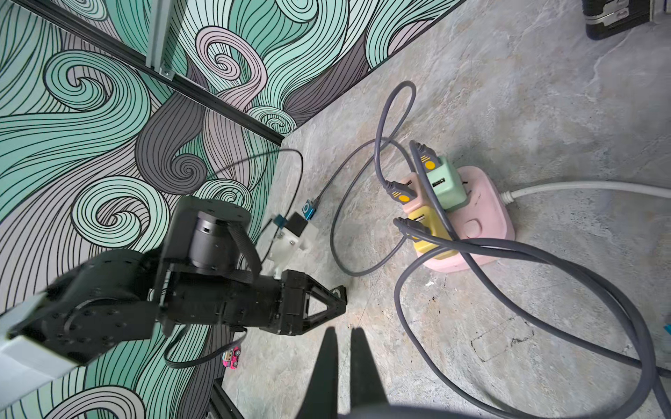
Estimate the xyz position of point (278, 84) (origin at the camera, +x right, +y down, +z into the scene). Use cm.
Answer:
(-17.3, -31.5, 64.8)

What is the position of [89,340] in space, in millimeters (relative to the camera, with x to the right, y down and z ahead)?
(-196, 97, 183)

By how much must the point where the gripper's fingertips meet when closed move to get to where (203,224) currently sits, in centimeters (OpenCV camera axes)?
(-12.9, -3.6, 12.3)

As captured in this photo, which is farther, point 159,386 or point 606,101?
point 159,386

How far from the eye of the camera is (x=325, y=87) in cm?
63.9

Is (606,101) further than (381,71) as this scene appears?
No

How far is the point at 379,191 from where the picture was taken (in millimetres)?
397

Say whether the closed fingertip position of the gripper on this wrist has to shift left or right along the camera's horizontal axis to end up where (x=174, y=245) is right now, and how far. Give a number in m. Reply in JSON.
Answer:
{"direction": "left", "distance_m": 0.153}

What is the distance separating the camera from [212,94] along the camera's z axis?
702mm

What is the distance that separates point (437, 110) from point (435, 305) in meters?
0.26

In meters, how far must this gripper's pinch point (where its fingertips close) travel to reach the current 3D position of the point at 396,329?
0.23

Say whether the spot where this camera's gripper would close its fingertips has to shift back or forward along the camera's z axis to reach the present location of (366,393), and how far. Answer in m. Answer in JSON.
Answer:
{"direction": "back", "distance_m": 0.031}

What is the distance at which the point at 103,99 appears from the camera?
0.57 meters

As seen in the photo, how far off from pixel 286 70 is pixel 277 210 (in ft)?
1.14

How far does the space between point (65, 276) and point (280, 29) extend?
535 mm

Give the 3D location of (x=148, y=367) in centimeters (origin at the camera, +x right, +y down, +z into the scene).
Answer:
(-45.8, 35.3, 55.6)

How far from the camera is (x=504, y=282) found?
23.0cm

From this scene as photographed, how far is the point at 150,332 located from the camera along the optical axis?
20.3 centimetres

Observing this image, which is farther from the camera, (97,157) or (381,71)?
(97,157)

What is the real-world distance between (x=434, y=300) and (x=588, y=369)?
4.92 inches

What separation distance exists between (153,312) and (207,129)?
2.105 ft

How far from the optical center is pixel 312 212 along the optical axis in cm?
52.3

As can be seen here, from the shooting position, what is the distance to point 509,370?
20.8cm

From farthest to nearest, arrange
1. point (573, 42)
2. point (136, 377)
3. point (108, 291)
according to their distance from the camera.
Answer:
point (136, 377), point (573, 42), point (108, 291)

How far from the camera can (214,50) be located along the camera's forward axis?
58.1 cm

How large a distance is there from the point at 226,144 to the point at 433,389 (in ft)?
2.52

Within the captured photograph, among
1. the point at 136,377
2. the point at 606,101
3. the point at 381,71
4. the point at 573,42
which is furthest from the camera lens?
the point at 136,377
